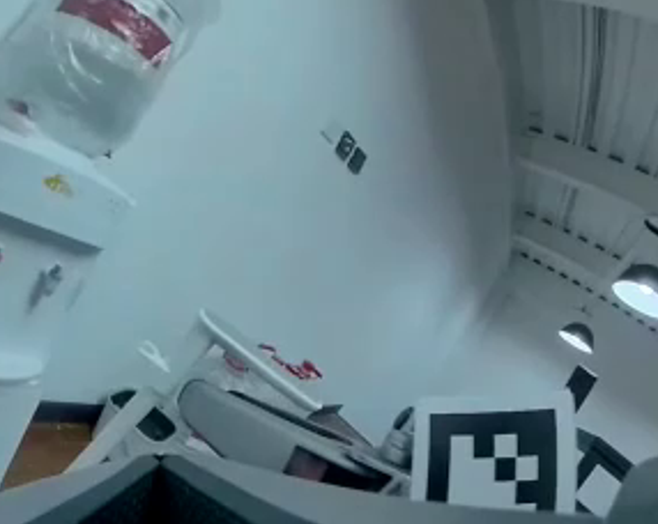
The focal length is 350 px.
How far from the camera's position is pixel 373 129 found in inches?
61.15

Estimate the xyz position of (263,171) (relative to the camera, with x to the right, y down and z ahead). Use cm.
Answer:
(-20.1, -30.2, 113.8)

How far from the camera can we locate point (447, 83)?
1952mm

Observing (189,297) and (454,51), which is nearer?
(189,297)

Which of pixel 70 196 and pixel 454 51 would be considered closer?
pixel 70 196

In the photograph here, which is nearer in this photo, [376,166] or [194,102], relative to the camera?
[194,102]

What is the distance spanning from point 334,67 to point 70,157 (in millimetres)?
1060

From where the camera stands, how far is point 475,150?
250.1 centimetres

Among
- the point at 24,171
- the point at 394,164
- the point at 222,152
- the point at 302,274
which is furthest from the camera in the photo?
the point at 394,164

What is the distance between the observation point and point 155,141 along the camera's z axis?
2.592ft

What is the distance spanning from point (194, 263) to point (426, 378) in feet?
10.03

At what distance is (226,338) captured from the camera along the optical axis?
248 millimetres

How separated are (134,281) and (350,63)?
3.684 ft

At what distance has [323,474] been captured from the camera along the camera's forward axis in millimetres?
153

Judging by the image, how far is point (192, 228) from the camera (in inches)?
38.95

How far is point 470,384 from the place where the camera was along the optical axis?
4071 millimetres

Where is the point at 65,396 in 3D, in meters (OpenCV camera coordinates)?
(-0.796, 0.451, 0.833)

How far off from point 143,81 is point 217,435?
22.57 inches

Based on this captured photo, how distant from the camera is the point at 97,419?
95.6 centimetres

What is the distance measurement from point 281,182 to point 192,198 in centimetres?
36.6

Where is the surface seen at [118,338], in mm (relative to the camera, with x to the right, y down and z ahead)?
(-631, 248, 920)

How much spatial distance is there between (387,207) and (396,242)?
25.9 centimetres

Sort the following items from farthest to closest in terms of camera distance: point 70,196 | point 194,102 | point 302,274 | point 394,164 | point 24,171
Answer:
1. point 394,164
2. point 302,274
3. point 194,102
4. point 70,196
5. point 24,171
